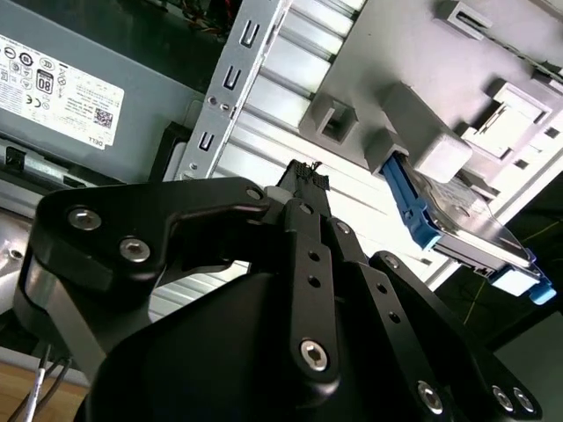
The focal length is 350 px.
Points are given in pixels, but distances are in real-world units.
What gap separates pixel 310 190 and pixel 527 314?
1960 millimetres

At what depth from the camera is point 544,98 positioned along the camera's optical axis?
32.3 centimetres

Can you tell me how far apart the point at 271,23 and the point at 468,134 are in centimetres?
26.2

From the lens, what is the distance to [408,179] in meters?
0.294

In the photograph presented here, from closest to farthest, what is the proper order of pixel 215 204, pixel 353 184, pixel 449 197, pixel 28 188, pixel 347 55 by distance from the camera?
pixel 215 204 → pixel 28 188 → pixel 449 197 → pixel 347 55 → pixel 353 184

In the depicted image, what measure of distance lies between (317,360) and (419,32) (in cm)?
32.1

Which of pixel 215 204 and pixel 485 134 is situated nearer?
pixel 215 204

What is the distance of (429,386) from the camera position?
6.8 centimetres

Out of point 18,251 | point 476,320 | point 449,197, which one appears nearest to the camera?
point 449,197

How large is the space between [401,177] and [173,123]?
19.5cm

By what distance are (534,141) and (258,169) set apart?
0.292 m

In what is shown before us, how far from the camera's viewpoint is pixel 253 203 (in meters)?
0.110

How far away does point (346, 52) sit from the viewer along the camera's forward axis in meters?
0.315

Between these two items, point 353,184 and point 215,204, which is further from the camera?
point 353,184

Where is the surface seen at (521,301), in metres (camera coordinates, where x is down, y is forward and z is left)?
(0.426, 1.595, -1.117)

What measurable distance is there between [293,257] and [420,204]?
196 mm

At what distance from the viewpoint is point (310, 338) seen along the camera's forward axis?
0.220 feet

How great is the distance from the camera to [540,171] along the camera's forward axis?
1.241 ft

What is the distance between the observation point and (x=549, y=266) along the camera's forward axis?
1.492 meters

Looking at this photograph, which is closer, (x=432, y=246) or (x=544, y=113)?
(x=432, y=246)

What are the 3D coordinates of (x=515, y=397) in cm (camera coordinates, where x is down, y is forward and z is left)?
(4.4, 8.0, -5.5)

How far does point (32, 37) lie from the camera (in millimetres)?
179

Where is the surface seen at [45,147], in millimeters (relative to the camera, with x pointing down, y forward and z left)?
(-38, 213, 145)
